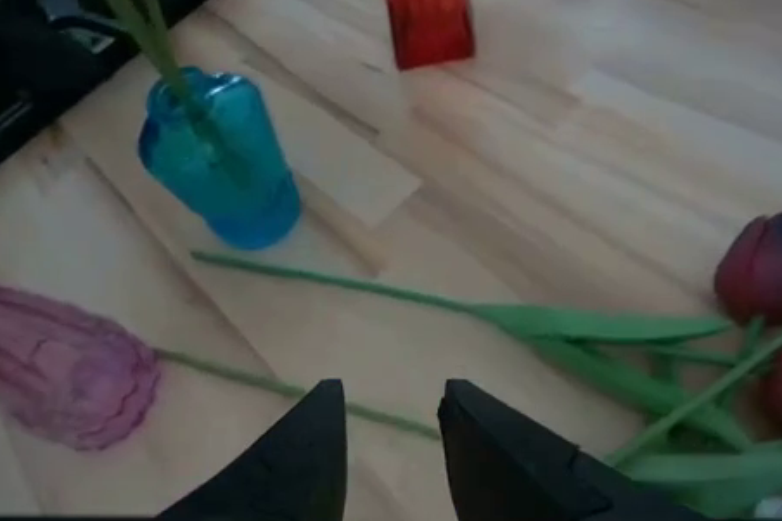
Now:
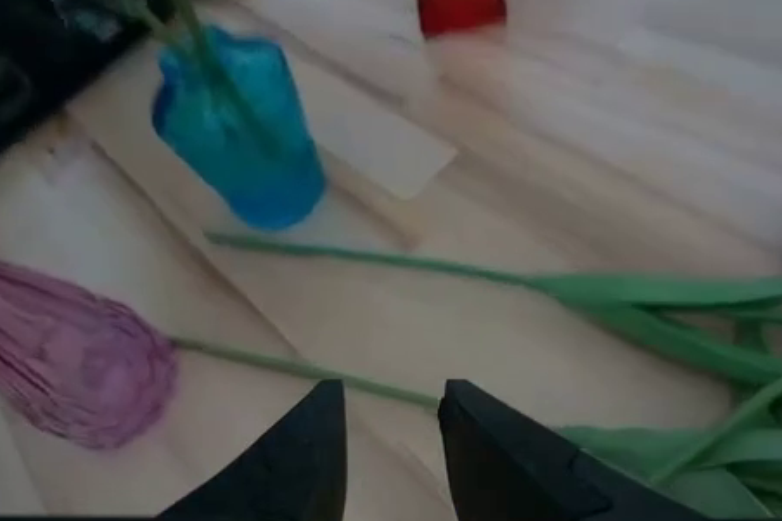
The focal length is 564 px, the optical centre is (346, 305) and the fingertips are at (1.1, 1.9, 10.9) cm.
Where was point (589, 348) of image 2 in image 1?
[524, 375]
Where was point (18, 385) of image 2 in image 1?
[14, 395]
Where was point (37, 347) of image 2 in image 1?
[32, 361]
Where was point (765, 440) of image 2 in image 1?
[662, 463]
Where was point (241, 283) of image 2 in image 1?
[221, 301]
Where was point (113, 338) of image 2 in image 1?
[101, 353]
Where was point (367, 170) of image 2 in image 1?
[339, 197]
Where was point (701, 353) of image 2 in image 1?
[619, 384]
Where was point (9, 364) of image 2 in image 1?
[7, 377]
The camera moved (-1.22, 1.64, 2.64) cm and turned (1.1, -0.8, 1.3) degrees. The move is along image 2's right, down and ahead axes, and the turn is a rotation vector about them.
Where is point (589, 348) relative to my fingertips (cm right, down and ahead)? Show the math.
Same point in image 1: (524, 375)
Lens distortion: small
Without the rotation = (524, 375) rotated by (-1.1, 0.8, -1.3) degrees = (535, 382)
Shift in x = 535 − 589 = -54 px
Pixels from centre = 535 − 346 = 189 px
Depth = (focal length × move right − pixels from centre × move ahead) / shift = (564 × (-1.22) − 189 × 2.64) / (-54) = (-688.08 − 498.96) / (-54) = -1187.04 / (-54) = 22.0 cm
Right of the camera = (x − centre x) × depth / focal length = (589 − 346) × 22.0 / 564 = 9.5 cm
Down from the camera = (y − centre y) × depth / focal length = (348 − 305) × 22.0 / 564 = 1.7 cm
From the fingertips = (right, down, depth) − fingertips = (9.5, 1.7, 22.0) − (1.1, 1.9, 10.9) = (8.4, -0.2, 11.1) cm
If I closed now, would that point be between the fingertips? no
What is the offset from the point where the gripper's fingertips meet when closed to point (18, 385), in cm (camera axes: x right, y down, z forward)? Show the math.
Same point in image 1: (14, 395)
Lens distortion: small
Without the rotation = (14, 395) rotated by (-1.1, 0.8, -1.3) degrees = (26, 413)
Shift in y = 413 − 385 = 28 px
Pixels from centre = 413 − 305 = 108 px
Depth = (focal length × move down − pixels from centre × move ahead) / shift = (564 × 1.64 − 108 × 2.64) / 28 = (924.96 − 285.12) / 28 = 639.84 / 28 = 22.9 cm
Right of the camera ≈ -13.5 cm
Down from the camera ≈ 3.3 cm
From the fingertips = (right, down, depth) − fingertips = (-13.5, 3.3, 22.9) − (1.1, 1.9, 10.9) = (-14.6, 1.4, 12.0) cm
If I closed now, would that point be between the fingertips? no
